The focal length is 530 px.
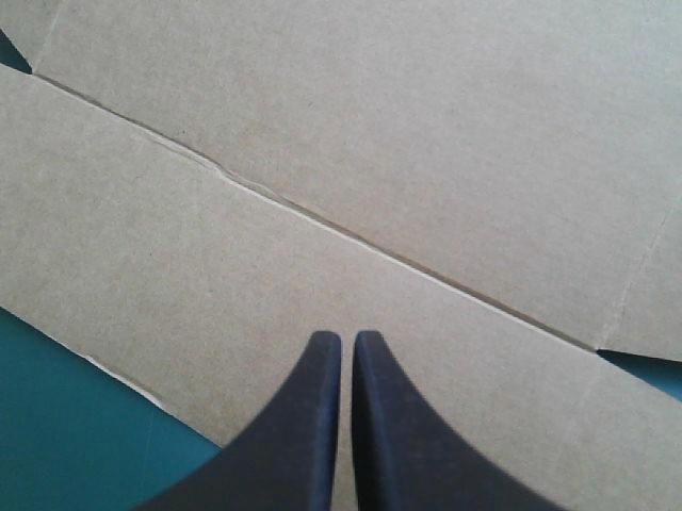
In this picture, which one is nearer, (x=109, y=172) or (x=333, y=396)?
(x=333, y=396)

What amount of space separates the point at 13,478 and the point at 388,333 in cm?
15.3

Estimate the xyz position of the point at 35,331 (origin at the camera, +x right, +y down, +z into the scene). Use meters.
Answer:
(-0.126, 0.042, 0.220)

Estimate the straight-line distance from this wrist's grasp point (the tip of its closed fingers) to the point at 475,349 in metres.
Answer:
0.09

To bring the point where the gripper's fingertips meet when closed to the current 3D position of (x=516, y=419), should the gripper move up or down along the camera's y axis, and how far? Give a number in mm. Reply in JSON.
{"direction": "down", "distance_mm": 37}

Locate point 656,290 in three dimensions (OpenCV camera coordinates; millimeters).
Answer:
(119, 22, 199)

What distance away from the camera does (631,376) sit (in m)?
0.19

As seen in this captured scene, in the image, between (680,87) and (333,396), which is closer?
(333,396)

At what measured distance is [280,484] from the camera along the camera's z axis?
0.208ft

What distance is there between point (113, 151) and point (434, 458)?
0.21 metres

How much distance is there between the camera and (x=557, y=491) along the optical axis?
18.5 centimetres

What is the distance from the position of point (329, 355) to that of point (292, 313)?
10.9 centimetres

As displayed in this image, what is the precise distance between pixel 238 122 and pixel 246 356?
102 millimetres

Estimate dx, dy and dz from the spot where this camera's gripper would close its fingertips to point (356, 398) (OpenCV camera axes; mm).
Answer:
(2, 1, -19)

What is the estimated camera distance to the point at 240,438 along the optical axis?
3.00 inches

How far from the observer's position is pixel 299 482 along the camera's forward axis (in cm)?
6.4

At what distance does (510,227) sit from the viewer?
0.21 meters

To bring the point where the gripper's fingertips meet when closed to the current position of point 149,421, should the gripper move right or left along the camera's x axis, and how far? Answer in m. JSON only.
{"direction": "left", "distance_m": 0.075}

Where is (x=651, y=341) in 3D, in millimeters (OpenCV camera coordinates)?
(115, 41, 196)

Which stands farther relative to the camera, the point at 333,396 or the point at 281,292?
the point at 281,292

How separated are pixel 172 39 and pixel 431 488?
0.783 feet

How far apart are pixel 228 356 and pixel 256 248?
0.04m

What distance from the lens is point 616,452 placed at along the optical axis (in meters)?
0.19

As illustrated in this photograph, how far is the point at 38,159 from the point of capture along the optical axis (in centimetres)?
24.0

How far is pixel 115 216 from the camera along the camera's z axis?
230 mm
